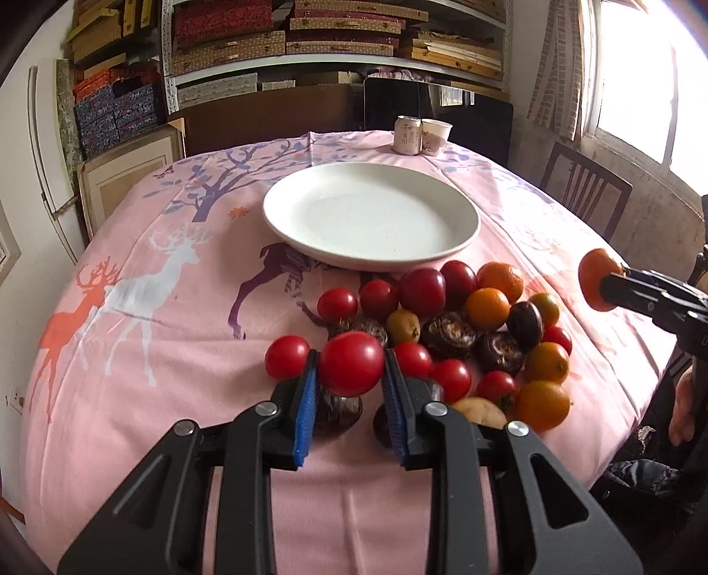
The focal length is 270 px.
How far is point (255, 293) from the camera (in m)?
0.238
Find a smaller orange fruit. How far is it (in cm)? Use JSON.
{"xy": [487, 306], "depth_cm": 18.8}
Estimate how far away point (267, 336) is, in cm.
20.4
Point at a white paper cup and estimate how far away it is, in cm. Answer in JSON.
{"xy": [436, 130], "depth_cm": 52.3}
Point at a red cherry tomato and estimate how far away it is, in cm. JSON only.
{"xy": [350, 368], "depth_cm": 10.6}
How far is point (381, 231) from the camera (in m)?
0.306
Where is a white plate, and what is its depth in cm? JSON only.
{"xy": [348, 214], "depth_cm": 33.1}
